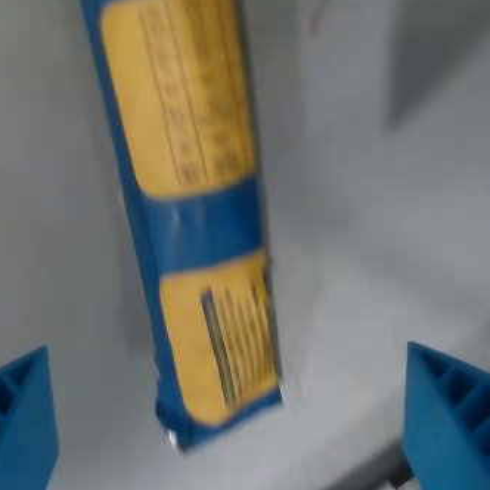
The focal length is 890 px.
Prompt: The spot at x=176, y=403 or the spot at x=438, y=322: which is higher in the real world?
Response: The spot at x=176, y=403 is higher.

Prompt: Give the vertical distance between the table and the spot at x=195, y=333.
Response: It's 3 centimetres up.

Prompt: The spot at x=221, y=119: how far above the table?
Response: It's 3 centimetres up.

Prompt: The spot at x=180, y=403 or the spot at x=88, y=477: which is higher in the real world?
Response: It's the spot at x=180, y=403.

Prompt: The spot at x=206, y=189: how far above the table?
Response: It's 3 centimetres up.

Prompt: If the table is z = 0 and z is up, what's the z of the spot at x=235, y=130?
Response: Its height is 3 centimetres.

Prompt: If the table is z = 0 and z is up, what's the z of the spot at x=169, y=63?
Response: It's 3 centimetres up.

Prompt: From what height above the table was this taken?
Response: It's 26 centimetres up.

